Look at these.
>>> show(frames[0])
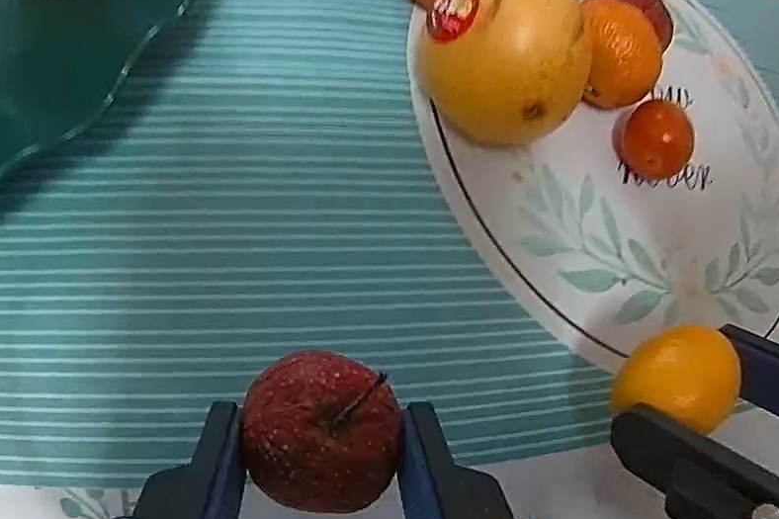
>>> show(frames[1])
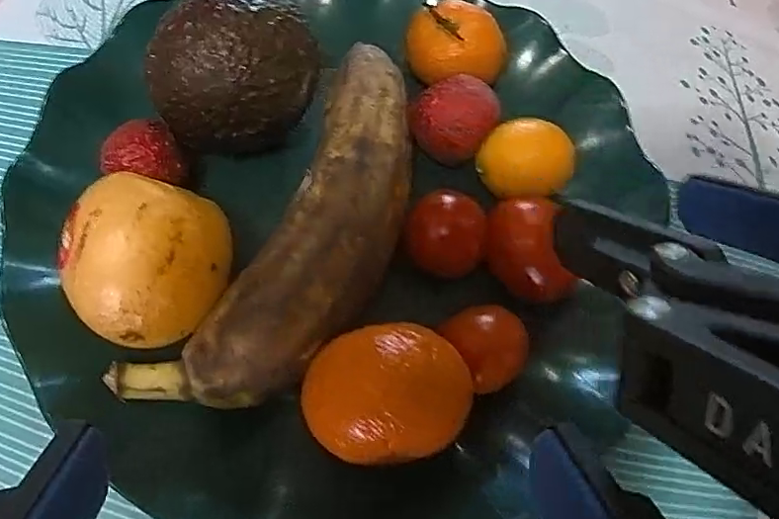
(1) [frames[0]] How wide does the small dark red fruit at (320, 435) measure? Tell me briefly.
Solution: About 1.2 in across.
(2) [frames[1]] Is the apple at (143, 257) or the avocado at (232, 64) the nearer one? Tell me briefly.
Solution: the apple
